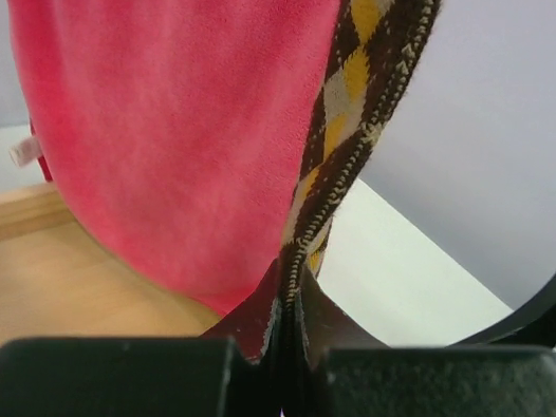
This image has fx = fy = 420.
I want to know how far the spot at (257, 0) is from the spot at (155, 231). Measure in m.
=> 0.206 metres
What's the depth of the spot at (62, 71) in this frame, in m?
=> 0.311 metres
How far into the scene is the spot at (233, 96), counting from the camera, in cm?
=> 25.4 centimetres
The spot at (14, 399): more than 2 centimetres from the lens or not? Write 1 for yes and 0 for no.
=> 1
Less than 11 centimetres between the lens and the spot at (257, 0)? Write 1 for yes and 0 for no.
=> 0
